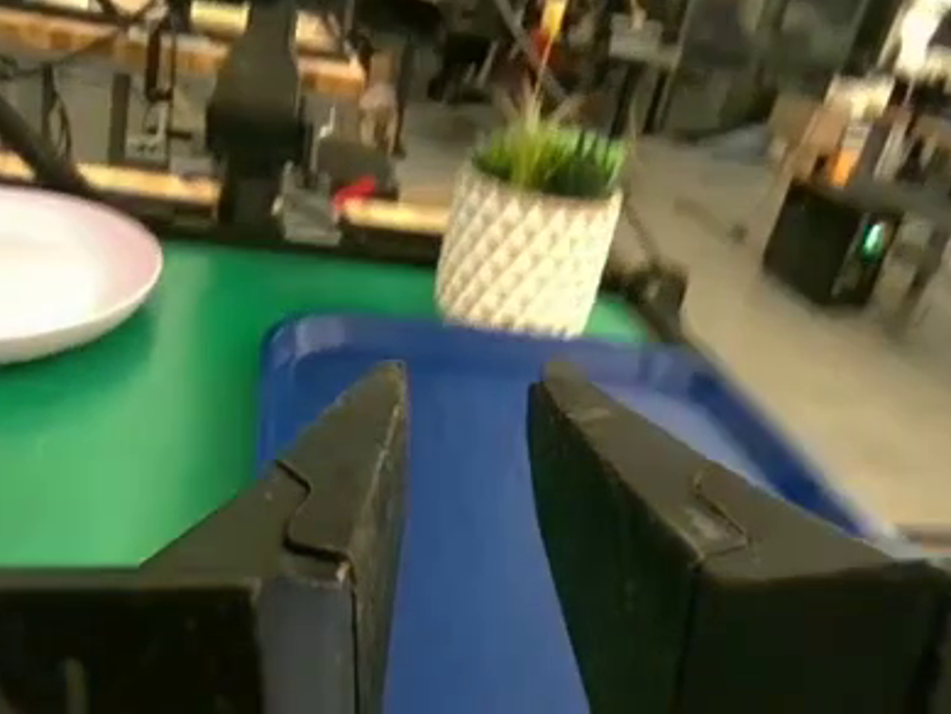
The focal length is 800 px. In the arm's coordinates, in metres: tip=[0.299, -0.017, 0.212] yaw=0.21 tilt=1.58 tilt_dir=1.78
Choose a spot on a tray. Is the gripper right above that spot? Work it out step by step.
Tray: at (480, 644)
Going straight down, the gripper lands: below the image
Gap right in the image ≈ 0.061 m
Gap up in the image ≈ 0.164 m
Image right, in the arm's axes = (cos(yaw), sin(yaw)) = (cos(0.21), sin(0.21)) = (0.978, 0.208)
Image up, in the arm's axes = (-sin(yaw), cos(yaw)) = (-0.208, 0.978)
Move = gap right × image right + gap up × image up = 0.061 × (0.978, 0.208) + 0.164 × (-0.208, 0.978) = (0.026, 0.173) m
Target = tip + move = (0.299, -0.017) + (0.026, 0.173) = (0.325, 0.156) m
Distance to move = √(0.026² + 0.173²) = 0.175 m
Lined up (within 0.02 m)? 0.175 ≥ 0.02, so no
